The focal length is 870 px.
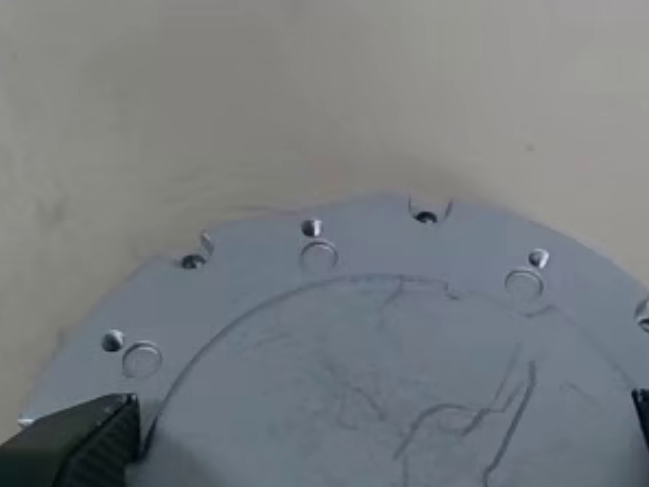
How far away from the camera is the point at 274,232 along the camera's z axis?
0.111 meters

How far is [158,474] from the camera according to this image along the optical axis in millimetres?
91

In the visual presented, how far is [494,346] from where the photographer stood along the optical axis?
0.100 m

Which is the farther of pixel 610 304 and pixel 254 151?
pixel 254 151

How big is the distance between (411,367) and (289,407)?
0.57 inches

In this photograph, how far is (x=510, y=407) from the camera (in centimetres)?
9.5

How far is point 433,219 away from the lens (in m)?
0.114

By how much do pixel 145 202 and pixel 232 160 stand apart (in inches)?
0.72

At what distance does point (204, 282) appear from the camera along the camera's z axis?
0.350ft

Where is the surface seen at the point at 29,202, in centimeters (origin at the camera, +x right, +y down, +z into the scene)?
(-5.3, -0.7, 15.5)

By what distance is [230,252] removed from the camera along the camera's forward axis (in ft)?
0.358

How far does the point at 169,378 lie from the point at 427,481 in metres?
0.031

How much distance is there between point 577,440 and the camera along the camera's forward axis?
0.094 meters

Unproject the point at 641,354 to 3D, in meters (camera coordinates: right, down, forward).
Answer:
(0.038, 0.013, 0.104)

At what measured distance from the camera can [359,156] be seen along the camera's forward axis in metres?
0.164

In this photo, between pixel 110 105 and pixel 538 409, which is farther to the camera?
pixel 110 105

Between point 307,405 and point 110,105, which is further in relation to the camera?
point 110,105

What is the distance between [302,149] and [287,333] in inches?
2.75

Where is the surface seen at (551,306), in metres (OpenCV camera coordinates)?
(0.027, 0.008, 0.105)

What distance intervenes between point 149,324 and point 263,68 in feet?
0.276
